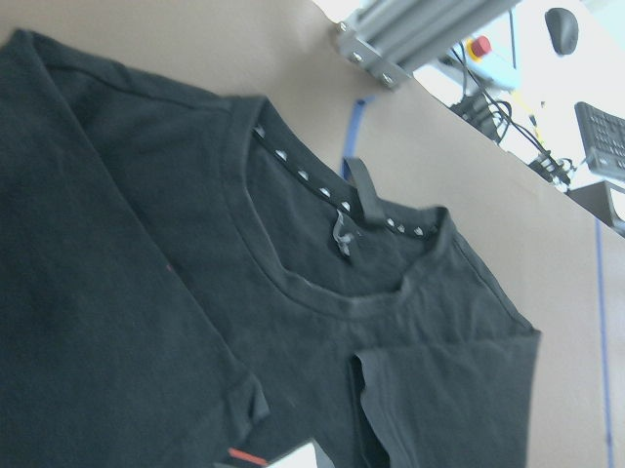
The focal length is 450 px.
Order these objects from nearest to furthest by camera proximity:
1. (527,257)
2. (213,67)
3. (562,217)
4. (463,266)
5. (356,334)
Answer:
1. (213,67)
2. (356,334)
3. (463,266)
4. (527,257)
5. (562,217)

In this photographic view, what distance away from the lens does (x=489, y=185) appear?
17.74 inches

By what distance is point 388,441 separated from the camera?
0.307 metres

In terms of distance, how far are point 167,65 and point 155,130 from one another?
4.5 centimetres

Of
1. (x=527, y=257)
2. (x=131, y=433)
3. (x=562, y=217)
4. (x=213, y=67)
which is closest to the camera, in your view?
(x=131, y=433)

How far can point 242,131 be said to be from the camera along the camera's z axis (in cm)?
28.9

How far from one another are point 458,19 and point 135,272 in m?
0.286

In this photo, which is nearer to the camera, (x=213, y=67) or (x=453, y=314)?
(x=213, y=67)

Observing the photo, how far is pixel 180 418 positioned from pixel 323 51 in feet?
0.902

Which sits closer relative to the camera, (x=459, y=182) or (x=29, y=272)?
(x=29, y=272)

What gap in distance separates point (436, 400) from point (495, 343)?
9.4 centimetres

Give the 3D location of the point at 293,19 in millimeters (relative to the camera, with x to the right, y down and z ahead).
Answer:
(-15, -162, 338)

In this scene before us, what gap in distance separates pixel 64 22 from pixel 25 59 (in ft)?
0.120

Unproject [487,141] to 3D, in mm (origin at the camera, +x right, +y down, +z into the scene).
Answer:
(178, -97, 463)

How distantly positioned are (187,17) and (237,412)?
24.3cm

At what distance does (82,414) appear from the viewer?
0.701ft

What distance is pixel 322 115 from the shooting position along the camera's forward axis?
1.109ft

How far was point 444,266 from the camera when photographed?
383mm

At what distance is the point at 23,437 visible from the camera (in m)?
0.199

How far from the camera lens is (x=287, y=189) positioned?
30.5 cm

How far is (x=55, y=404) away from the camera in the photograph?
0.208m

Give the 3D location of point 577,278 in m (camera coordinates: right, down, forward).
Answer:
(0.305, 0.048, 0.522)

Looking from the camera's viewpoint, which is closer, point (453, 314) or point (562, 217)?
point (453, 314)
